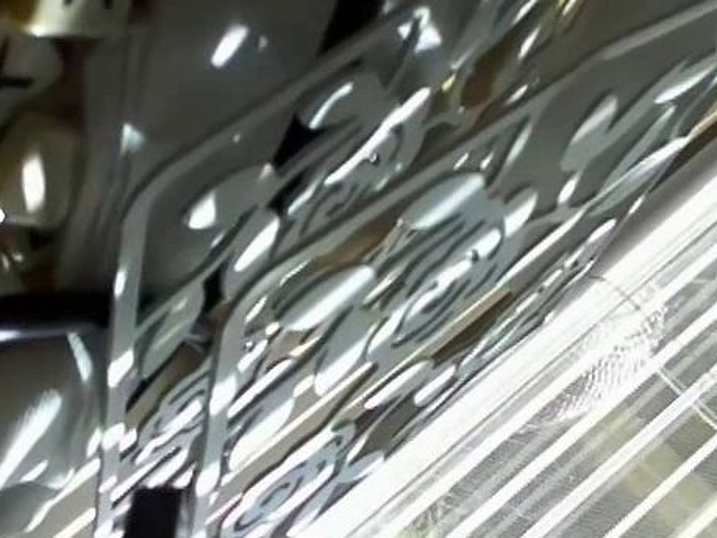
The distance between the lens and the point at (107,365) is 206 mm.
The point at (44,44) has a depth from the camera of 156 mm.
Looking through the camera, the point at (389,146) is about 232 mm away.
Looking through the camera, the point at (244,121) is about 179 mm away.
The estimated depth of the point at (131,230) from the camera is 182 mm.
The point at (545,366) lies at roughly 529 mm from the camera.
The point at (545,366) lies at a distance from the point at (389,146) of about 316 mm.
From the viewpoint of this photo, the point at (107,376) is 208 mm away.
